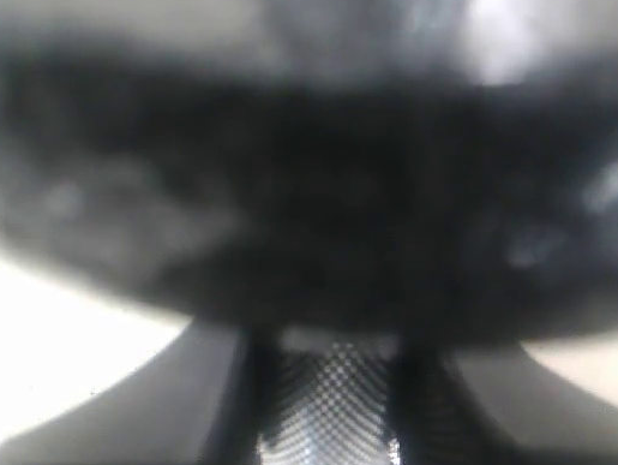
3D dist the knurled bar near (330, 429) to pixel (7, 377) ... 18 centimeters
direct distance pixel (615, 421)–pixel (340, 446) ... 5 centimeters
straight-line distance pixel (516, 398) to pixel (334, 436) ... 4 centimeters
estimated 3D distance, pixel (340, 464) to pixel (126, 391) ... 5 centimeters
